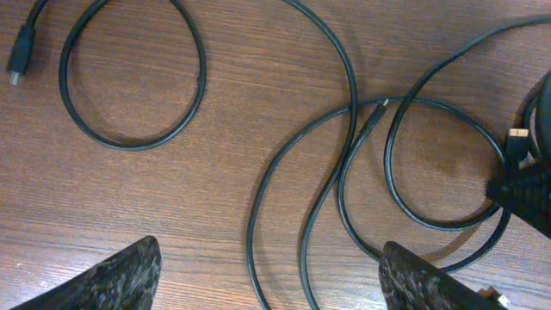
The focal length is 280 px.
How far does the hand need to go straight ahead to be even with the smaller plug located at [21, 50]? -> 175 mm or so.
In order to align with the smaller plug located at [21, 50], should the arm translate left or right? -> Easy: left.
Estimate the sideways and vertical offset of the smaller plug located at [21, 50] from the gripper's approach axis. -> Shift 212 mm to the left and 49 mm up.
